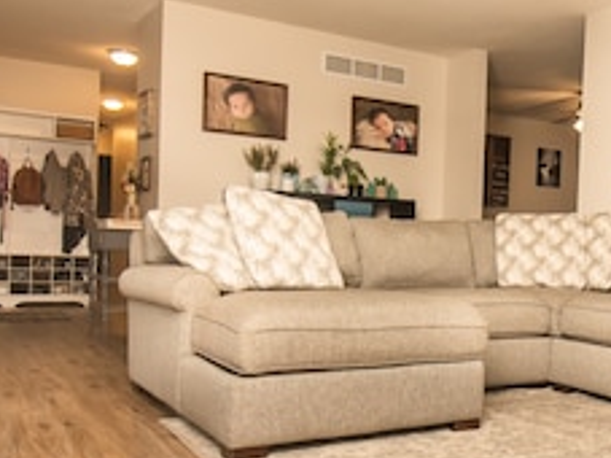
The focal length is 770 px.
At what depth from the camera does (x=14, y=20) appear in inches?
263

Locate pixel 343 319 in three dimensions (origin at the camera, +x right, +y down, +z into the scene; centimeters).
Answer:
(15, 31, 271)

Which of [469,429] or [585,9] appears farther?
[585,9]

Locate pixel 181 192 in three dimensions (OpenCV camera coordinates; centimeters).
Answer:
(-84, -26, 597)

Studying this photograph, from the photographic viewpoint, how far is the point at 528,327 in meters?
3.69

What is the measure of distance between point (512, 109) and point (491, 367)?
6151 millimetres

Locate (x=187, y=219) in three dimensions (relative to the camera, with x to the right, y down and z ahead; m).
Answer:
(-0.46, -0.03, 3.40)

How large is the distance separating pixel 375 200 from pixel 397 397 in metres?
3.75

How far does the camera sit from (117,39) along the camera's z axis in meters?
7.05

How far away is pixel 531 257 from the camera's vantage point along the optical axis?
424cm

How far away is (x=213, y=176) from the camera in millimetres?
6057

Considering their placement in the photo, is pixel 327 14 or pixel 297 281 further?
pixel 327 14

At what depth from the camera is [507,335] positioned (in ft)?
12.0

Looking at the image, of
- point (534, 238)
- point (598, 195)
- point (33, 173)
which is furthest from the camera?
point (33, 173)

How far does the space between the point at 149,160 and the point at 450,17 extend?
2496 millimetres

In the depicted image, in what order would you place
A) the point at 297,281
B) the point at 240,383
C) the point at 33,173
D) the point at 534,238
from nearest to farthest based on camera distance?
1. the point at 240,383
2. the point at 297,281
3. the point at 534,238
4. the point at 33,173

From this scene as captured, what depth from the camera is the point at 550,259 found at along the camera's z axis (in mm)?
4201

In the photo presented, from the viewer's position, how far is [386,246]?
159 inches

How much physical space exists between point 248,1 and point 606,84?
8.41 feet

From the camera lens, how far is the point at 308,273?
3.46 meters

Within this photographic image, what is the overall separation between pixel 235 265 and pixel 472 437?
3.89 feet

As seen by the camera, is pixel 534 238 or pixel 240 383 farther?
pixel 534 238

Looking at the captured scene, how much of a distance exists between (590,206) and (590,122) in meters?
0.59
